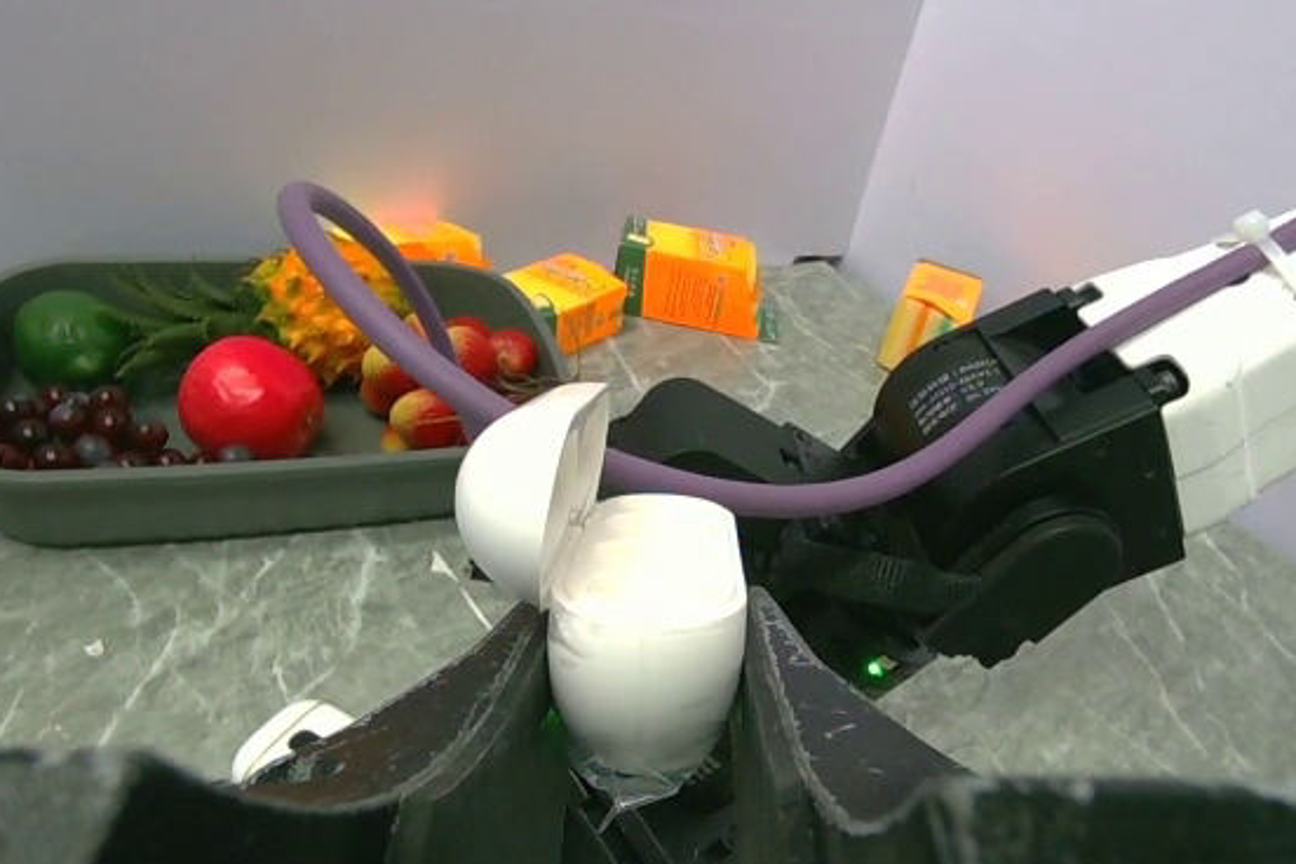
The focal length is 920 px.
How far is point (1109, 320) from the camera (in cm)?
23.9
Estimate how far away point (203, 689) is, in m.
0.45
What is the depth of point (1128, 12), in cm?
77.2
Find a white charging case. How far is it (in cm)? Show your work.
Location: (639, 585)
Edge pixels: (528, 404), (715, 741)
Apparent size = sqrt((715 - 528)^2 + (741 - 404)^2) = 385 px
Real size ≈ 4.6 cm
Distance from the camera = focal length * real size / apparent size = 920 * 4.6 / 385 = 11.0 cm
